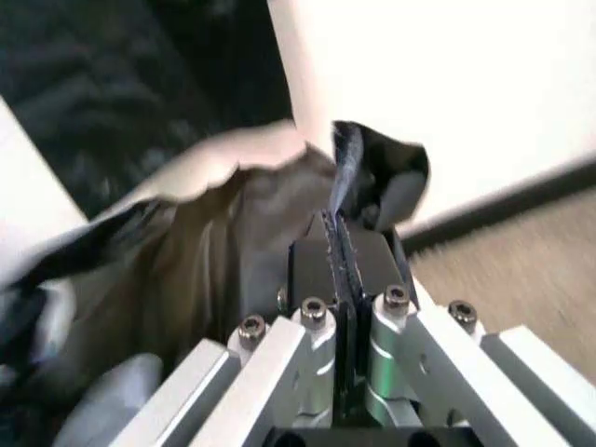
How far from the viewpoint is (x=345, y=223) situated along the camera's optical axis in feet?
0.412

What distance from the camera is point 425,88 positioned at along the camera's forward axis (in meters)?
0.431

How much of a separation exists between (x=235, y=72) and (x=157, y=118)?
11.6cm

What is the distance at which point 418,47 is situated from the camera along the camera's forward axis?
406 mm

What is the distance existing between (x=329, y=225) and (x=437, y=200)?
1.483ft

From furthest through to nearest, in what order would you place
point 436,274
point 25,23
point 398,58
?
point 436,274 → point 398,58 → point 25,23

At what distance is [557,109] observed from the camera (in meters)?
0.452

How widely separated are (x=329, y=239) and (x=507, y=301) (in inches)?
19.28

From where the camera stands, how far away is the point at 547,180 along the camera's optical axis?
1.662ft

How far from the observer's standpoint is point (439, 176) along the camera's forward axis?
495 mm

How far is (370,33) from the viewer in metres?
0.397

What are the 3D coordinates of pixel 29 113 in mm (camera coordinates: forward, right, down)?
(332, -294, -93)

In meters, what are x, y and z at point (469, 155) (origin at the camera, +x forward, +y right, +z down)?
(0.481, 0.281, -0.083)

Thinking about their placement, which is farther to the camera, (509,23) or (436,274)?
(436,274)

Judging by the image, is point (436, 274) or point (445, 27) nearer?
point (445, 27)

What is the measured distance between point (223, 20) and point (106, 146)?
0.616 feet

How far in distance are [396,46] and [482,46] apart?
120mm

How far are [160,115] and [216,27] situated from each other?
118 millimetres

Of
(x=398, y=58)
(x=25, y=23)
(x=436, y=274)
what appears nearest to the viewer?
(x=25, y=23)

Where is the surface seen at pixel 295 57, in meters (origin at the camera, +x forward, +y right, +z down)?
(0.405, 0.001, -0.168)

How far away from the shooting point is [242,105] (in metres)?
0.387

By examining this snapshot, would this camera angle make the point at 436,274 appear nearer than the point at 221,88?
No

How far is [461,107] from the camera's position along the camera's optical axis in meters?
0.445
